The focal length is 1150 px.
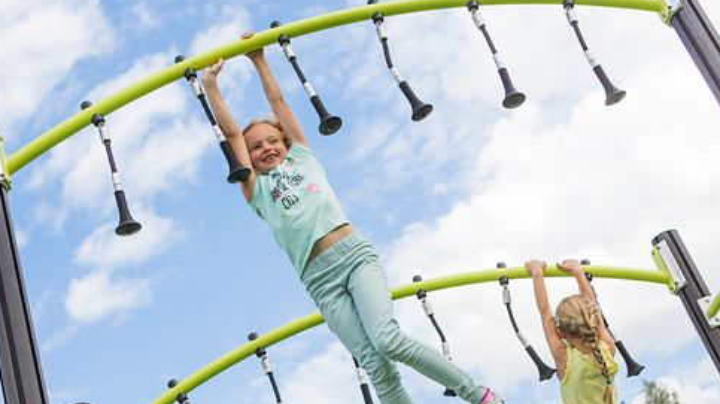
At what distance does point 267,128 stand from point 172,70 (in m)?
0.44

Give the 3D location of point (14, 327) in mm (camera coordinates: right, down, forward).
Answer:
(-1136, 411, 3823)

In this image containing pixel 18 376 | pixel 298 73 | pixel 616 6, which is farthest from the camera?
pixel 616 6

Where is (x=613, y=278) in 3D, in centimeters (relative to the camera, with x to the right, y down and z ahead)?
(140, 42, 636)

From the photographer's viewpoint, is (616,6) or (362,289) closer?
(362,289)

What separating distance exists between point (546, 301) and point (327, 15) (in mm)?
1716

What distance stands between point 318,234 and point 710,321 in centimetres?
299

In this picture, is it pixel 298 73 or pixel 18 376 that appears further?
pixel 298 73

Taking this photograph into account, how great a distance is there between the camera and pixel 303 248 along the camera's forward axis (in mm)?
4391

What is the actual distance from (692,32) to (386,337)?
2.08 m

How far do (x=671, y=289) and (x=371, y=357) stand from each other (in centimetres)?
289

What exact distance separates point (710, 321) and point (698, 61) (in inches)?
74.4

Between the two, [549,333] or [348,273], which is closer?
[348,273]

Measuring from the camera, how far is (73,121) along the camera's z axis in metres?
4.45

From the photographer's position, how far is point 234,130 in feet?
14.5

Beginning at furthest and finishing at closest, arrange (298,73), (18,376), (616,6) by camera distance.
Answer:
1. (616,6)
2. (298,73)
3. (18,376)

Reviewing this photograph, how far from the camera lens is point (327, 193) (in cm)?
448

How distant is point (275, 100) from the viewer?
186 inches

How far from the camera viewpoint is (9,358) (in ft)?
12.4

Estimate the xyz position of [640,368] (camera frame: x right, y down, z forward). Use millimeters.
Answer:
(1470, 876, 6040)

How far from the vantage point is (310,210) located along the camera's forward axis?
4.40 m

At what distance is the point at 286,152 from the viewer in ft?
15.3

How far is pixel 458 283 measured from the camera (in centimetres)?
618
